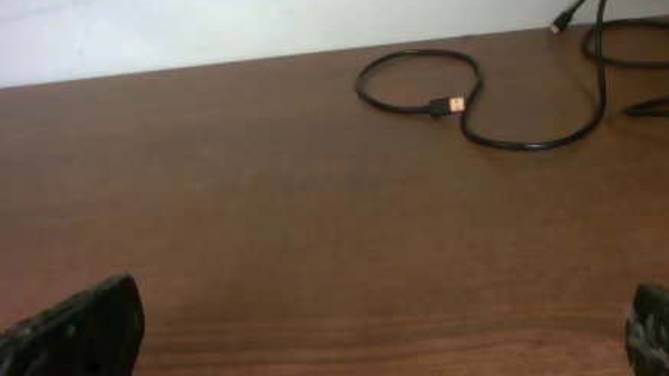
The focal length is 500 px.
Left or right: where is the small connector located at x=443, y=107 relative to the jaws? Right.
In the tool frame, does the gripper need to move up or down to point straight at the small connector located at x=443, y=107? Down.
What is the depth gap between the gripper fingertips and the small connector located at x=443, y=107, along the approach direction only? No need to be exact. 36 centimeters.
